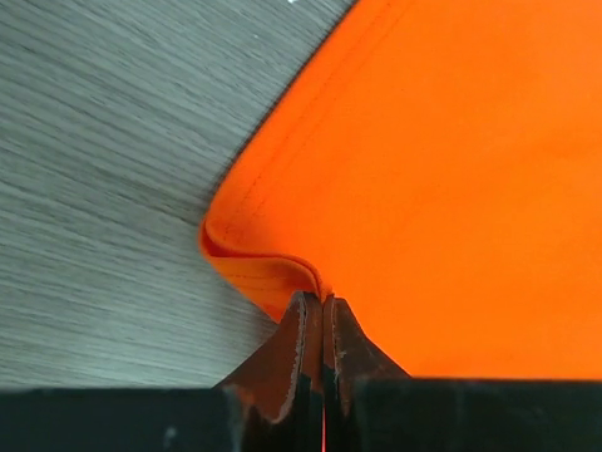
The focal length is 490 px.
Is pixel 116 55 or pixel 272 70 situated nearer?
pixel 116 55

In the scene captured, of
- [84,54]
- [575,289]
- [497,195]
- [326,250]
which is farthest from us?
[575,289]

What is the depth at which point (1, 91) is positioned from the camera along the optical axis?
148 mm

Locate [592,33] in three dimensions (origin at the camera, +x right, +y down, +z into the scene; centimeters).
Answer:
(14.3, -9.4, 23.4)

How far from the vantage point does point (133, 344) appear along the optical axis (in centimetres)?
18.3

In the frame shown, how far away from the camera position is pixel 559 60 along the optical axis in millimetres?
230

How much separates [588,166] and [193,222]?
0.212m

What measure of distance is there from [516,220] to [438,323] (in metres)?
0.066

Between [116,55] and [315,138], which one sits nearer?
[116,55]

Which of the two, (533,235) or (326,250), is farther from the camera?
(533,235)

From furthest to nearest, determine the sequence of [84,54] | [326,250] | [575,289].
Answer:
[575,289]
[326,250]
[84,54]

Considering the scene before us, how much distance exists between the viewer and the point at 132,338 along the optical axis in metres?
0.182

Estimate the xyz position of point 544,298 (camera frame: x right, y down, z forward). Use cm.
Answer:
(14.0, 4.1, 27.2)

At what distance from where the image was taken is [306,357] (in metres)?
0.093

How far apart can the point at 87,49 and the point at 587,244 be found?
0.881 ft

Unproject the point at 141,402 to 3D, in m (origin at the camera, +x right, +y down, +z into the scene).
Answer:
(-0.011, 0.012, 0.034)

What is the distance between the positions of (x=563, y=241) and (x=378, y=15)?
0.166 meters

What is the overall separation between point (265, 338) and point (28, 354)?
8.5cm

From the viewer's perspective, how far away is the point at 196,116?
0.172 meters

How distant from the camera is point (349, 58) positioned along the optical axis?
0.615 feet

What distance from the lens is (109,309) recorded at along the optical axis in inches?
6.95

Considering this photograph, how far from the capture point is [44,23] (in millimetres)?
148

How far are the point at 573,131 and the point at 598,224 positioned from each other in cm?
6.4
